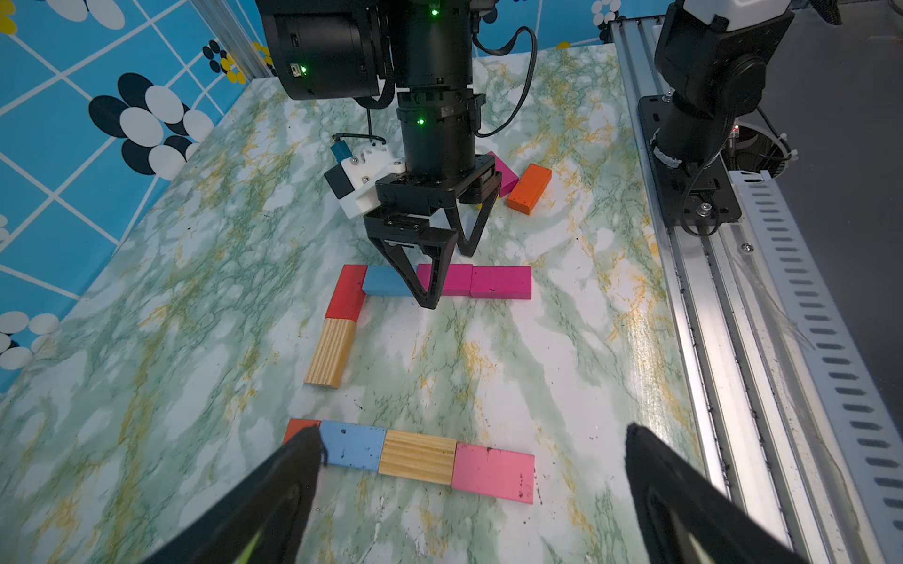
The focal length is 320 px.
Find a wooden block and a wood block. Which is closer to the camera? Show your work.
Wooden block: at (418, 457), depth ≈ 24.8 cm
Wood block: at (534, 181), depth ≈ 37.5 cm
Depths: 24.8 < 37.5
Closer: wooden block
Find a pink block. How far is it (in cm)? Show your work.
Location: (494, 473)
Opposite edges: (454, 465), (533, 480)
Size in the image = √((533 − 454)² + (480 − 465)²) = 80 px
Actual size ≈ 5.9 cm
Distance from the camera = focal length × actual size ÷ size in the image = 320 × 5.9 ÷ 80 = 23.6 cm
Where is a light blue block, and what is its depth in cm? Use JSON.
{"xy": [352, 443], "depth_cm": 25.9}
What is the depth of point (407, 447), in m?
0.252
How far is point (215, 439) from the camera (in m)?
0.293
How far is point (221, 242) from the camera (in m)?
0.424
